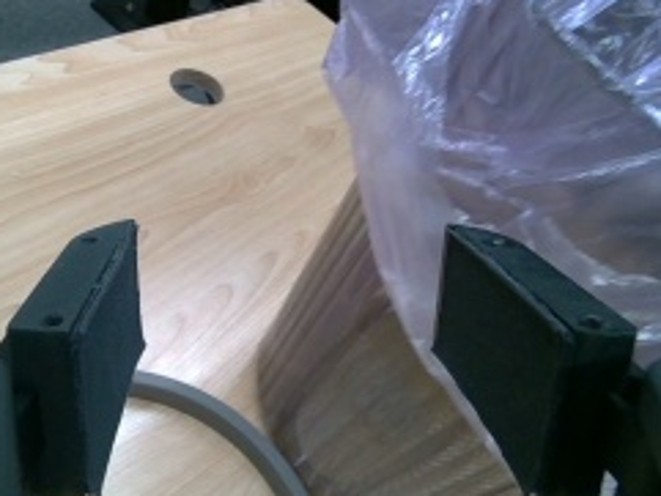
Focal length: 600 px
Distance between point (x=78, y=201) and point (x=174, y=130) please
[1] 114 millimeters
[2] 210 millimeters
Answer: 1
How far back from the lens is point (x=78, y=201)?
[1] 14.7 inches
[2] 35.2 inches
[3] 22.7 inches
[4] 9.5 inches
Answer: 1
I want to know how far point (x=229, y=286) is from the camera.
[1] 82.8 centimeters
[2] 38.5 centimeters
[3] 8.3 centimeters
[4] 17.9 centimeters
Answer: 2
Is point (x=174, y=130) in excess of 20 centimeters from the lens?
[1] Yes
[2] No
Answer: 1
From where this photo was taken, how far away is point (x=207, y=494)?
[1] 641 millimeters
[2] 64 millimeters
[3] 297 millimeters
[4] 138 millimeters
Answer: 3
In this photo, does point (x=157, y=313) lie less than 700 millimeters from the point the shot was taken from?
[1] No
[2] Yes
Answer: 2
